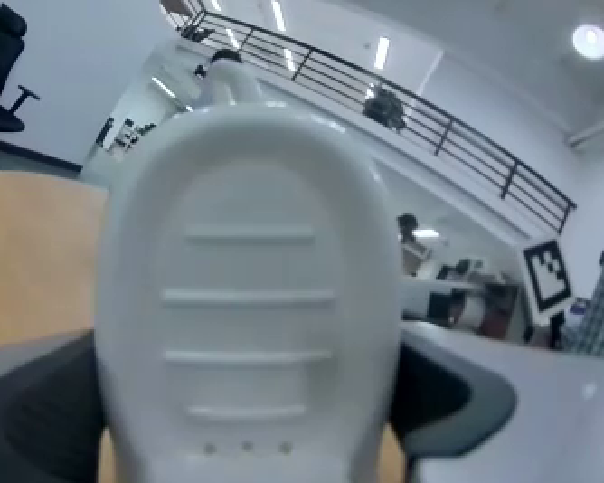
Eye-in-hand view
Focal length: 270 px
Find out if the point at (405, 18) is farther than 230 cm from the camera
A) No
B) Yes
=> B
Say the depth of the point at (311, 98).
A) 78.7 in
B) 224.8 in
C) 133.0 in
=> C
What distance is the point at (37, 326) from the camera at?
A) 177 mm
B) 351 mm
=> A
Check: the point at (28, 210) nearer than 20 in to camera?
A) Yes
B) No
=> A
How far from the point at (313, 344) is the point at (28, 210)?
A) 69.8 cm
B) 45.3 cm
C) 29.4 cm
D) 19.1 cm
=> B
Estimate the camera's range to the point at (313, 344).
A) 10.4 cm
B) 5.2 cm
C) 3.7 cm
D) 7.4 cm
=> A
